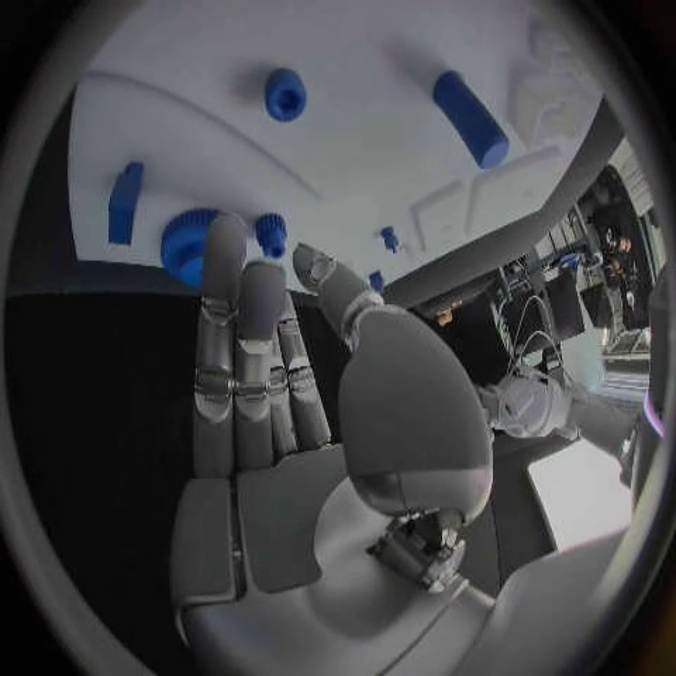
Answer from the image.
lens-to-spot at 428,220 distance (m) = 0.176
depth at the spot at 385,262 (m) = 0.252
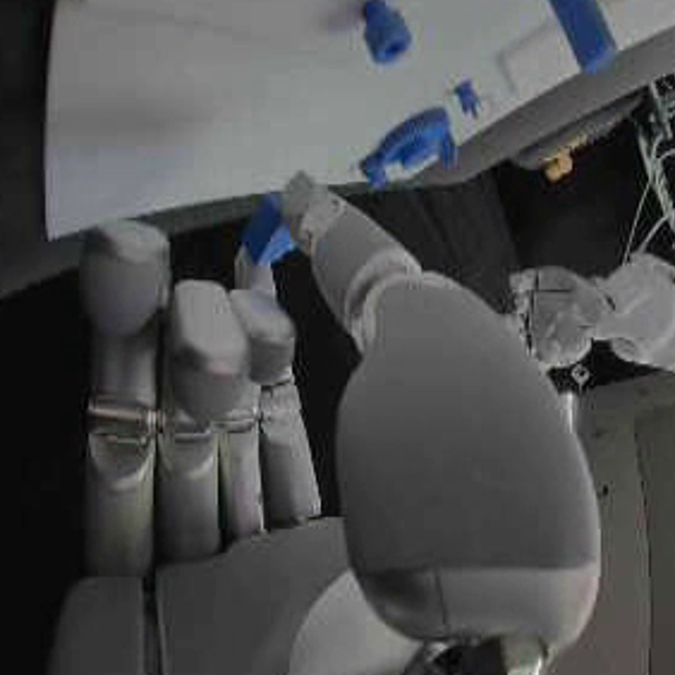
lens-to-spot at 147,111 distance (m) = 0.090
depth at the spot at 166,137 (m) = 0.109
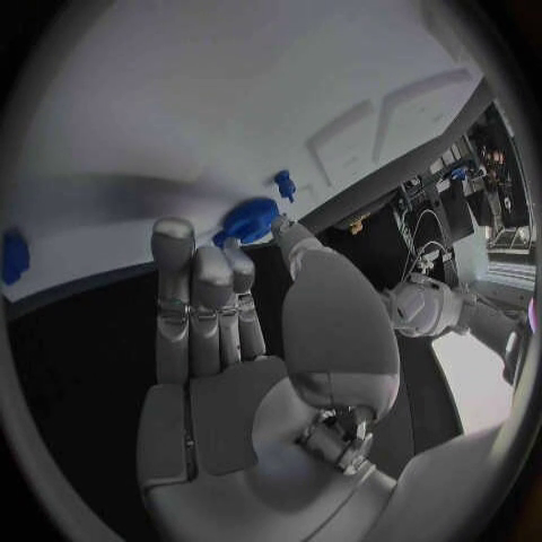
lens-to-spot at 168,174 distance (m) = 0.066
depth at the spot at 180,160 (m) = 0.062
